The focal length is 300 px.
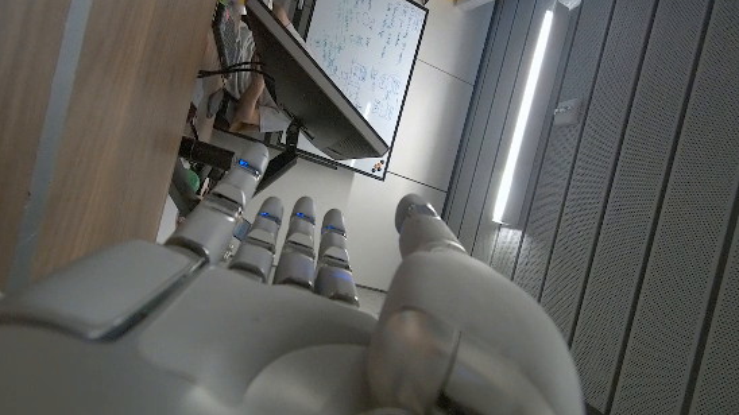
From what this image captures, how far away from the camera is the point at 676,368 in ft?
3.454

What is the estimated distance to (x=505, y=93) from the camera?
7.068 feet

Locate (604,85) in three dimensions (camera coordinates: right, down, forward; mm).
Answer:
(1136, -544, 1517)

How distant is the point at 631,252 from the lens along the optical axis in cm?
125.2

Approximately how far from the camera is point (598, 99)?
1.538m

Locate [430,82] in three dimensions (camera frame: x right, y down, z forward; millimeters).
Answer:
(471, -891, 2364)

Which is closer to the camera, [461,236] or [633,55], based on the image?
[633,55]

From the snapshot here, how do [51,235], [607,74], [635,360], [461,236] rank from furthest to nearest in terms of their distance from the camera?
[461,236]
[607,74]
[635,360]
[51,235]

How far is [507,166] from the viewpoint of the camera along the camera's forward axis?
183.8 centimetres

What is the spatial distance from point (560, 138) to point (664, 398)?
3.715ft

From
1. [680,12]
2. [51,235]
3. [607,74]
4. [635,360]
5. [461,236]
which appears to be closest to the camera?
[51,235]

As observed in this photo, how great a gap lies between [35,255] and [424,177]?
232.9 centimetres

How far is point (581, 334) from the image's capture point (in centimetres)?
134.8

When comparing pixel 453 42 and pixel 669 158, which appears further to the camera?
pixel 453 42

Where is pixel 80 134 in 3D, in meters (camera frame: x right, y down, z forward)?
(-0.220, -0.052, 0.218)

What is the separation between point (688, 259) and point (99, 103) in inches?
63.17

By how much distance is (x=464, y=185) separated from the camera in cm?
233.3

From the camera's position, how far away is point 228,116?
5.080 feet

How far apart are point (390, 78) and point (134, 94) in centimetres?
203.8

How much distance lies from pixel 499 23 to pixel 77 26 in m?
2.769

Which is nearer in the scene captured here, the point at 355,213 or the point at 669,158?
the point at 669,158

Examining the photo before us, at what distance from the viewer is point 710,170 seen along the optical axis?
3.619 feet

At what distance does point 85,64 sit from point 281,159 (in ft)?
2.034
